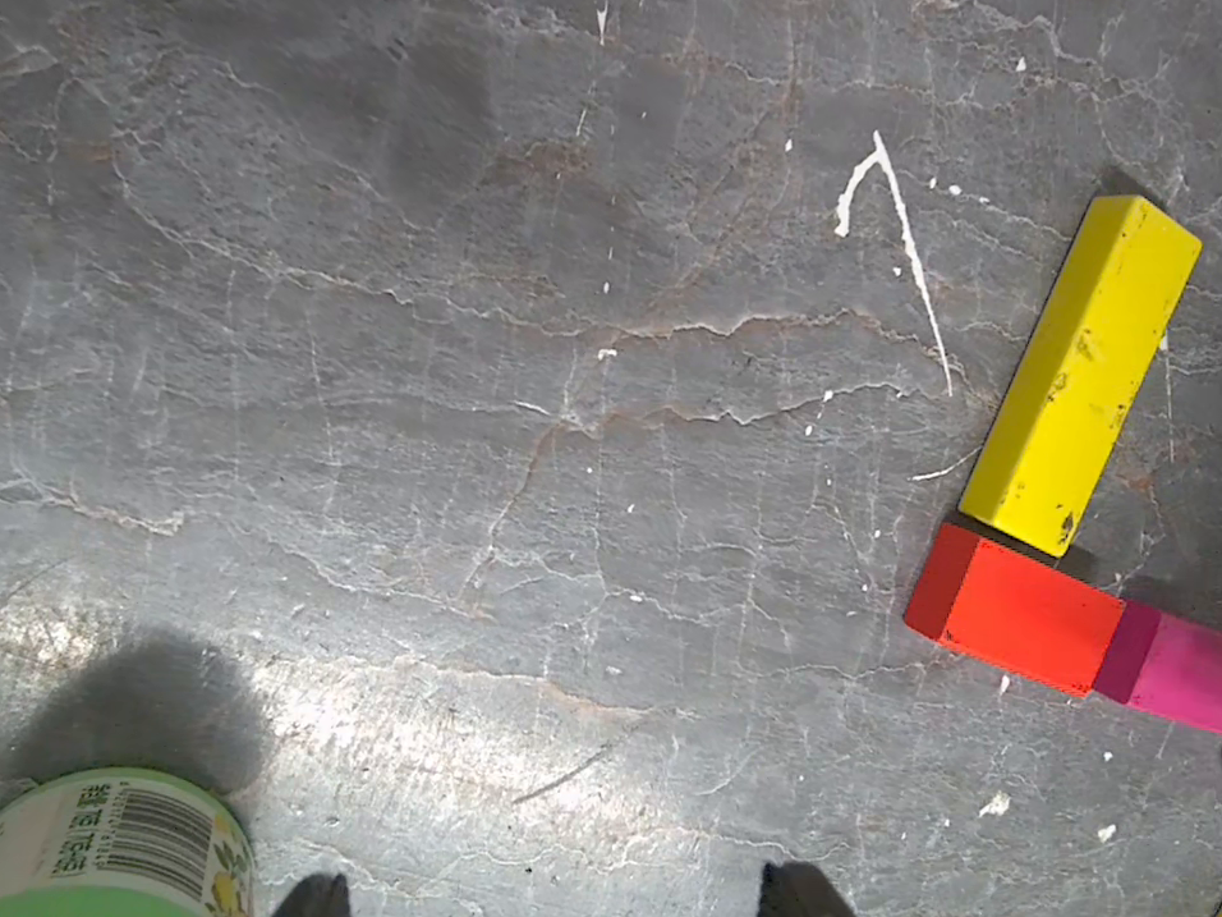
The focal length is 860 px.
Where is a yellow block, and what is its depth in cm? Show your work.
Pixel: (1110, 308)
Edges: (1029, 347), (1135, 394)
Span in the image = sqrt((1135 - 1029)^2 + (394 - 347)^2) = 116 px
Real span ≈ 3.1 cm
Distance from the camera = focal length * real span / span in the image = 860 * 3.1 / 116 = 23.0 cm
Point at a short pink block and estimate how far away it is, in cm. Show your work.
Pixel: (1177, 672)
Edges: (1172, 719), (1204, 628)
Span in the image = sqrt((1204 - 1172)^2 + (719 - 628)^2) = 96 px
Real span ≈ 2.7 cm
Distance from the camera = focal length * real span / span in the image = 860 * 2.7 / 96 = 24.2 cm
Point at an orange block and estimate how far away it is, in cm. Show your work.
Pixel: (998, 608)
Edges: (991, 662), (1036, 561)
Span in the image = sqrt((1036 - 991)^2 + (662 - 561)^2) = 111 px
Real span ≈ 2.8 cm
Distance from the camera = focal length * real span / span in the image = 860 * 2.8 / 111 = 21.7 cm
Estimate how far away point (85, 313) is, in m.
0.168
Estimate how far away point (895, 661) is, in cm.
24.3
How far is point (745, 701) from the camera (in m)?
0.231
